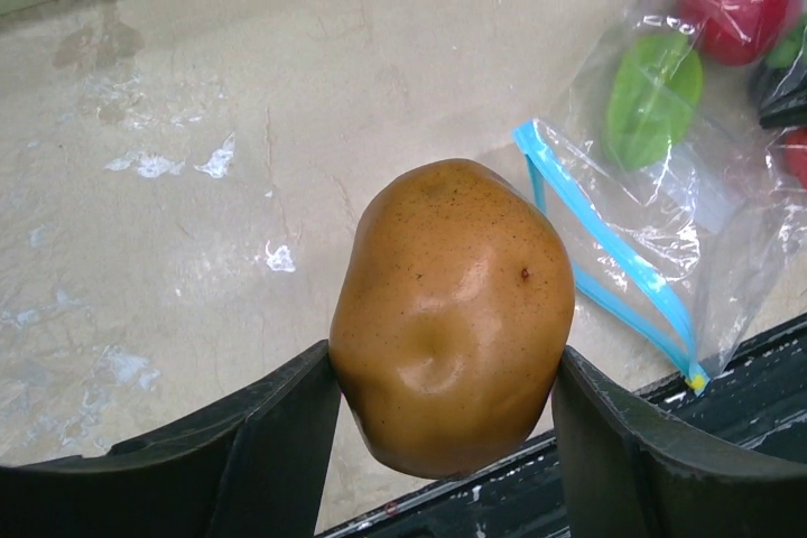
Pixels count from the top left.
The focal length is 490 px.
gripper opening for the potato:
6.1cm
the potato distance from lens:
11.5cm
